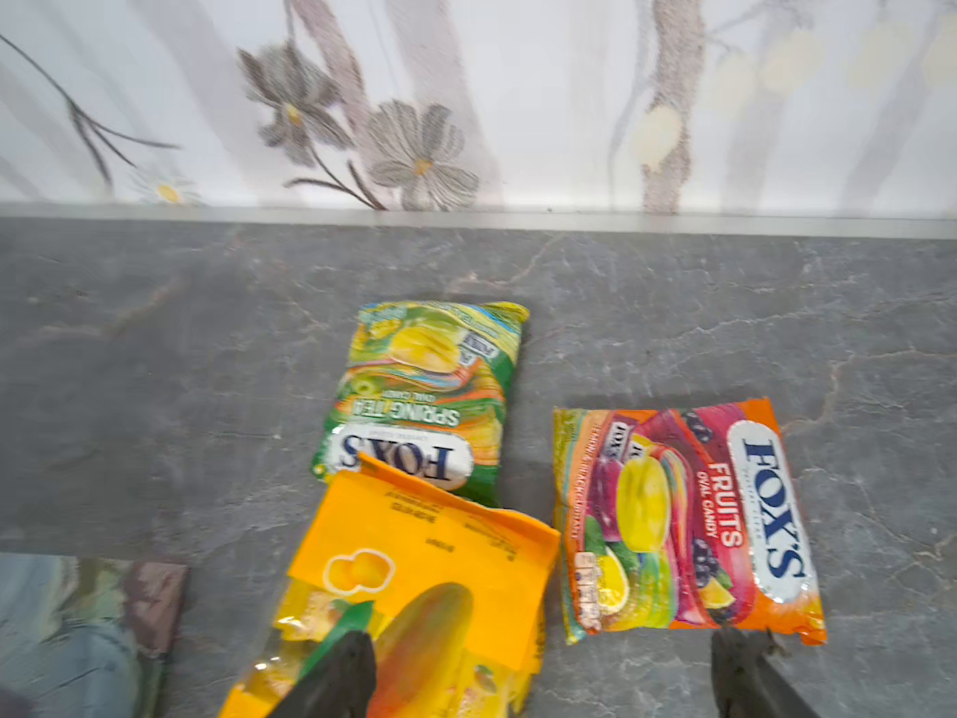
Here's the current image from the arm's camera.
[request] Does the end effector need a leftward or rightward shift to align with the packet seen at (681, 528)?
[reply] Right
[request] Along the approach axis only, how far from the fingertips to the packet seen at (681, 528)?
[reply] About 13.7 centimetres
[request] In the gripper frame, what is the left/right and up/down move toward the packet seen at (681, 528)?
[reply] Right: 8.3 centimetres, down: 9.1 centimetres
